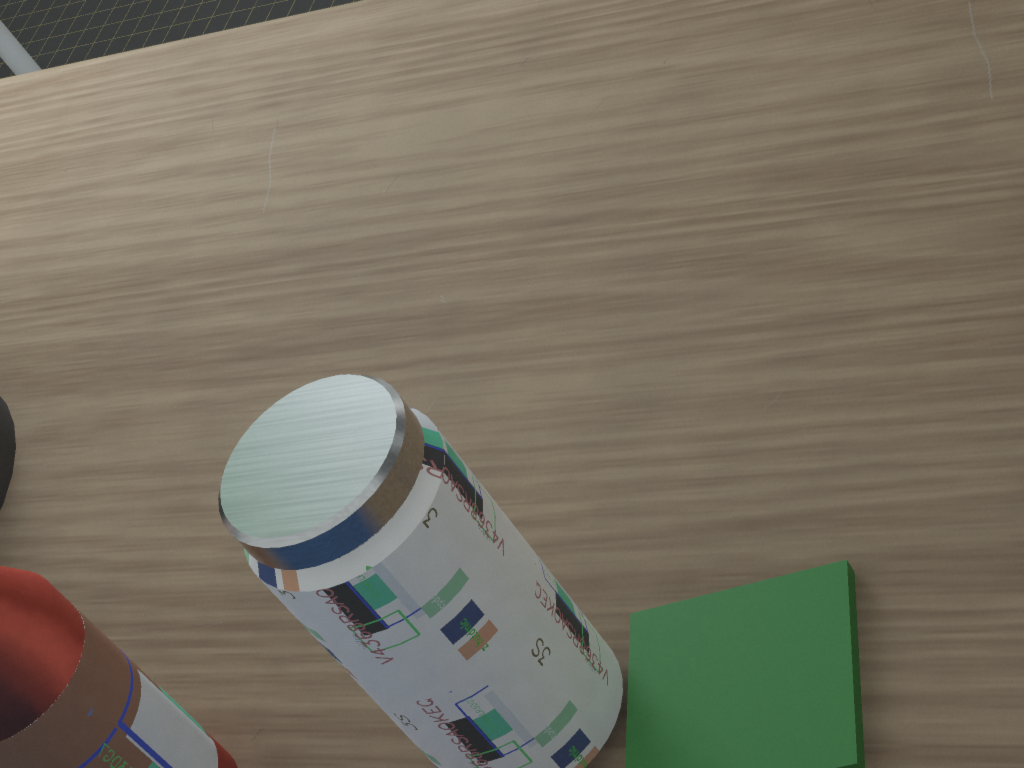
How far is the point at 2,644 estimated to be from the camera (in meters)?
0.675

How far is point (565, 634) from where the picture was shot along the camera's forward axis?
26.32 inches

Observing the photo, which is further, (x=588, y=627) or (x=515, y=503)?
(x=515, y=503)

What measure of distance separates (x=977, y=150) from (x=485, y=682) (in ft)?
0.954

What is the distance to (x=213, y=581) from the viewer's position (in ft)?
2.754

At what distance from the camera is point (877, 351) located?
2.461ft

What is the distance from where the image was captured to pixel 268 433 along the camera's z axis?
63.5 centimetres

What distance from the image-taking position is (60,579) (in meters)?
0.886

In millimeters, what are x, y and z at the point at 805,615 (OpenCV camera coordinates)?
(93, 74, 681)

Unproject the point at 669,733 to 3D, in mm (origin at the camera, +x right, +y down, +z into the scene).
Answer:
(50, 110, 676)

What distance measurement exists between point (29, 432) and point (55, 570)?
97mm

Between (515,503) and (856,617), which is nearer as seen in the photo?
(856,617)

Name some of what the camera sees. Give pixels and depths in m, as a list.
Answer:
- jar (417, 580): 0.616 m

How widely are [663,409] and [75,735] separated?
0.239 m

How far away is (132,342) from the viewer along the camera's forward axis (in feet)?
3.194

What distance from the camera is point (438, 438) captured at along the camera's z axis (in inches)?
24.72

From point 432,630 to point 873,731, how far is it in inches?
5.45

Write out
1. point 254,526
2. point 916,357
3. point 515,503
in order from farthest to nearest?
point 515,503 > point 916,357 > point 254,526
